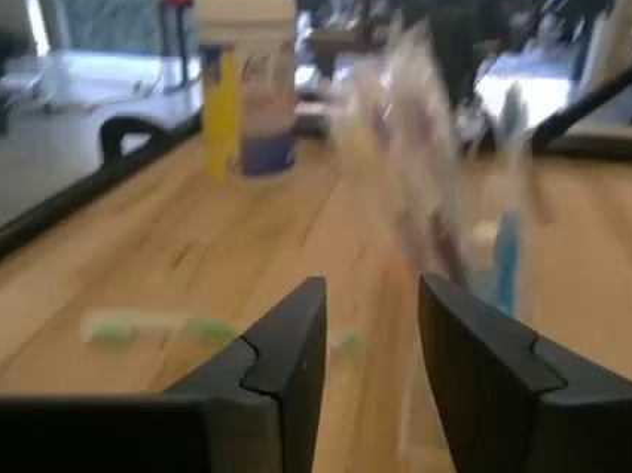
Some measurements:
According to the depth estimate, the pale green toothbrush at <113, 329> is 0.34 metres from the camera.
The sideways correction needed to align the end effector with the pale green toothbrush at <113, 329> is 0.17 metres to the left.
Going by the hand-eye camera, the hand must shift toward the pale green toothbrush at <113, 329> down.
